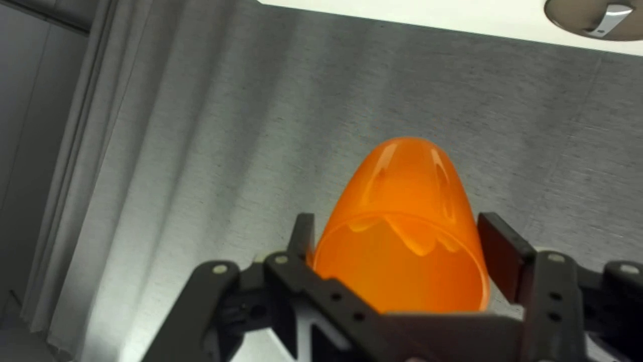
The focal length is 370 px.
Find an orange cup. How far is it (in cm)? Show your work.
Position in the image: (404, 181)
Opposite edges: (326, 225), (475, 224)
Span in pixels = √((475 − 326)² + (225 − 224)²) = 149 px
Physical span ≈ 6.0 cm
Depth = focal length × physical span / span in pixels = 370 × 6.0 / 149 = 14.9 cm
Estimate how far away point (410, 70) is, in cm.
102.4
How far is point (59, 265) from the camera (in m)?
1.960
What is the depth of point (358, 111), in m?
1.104
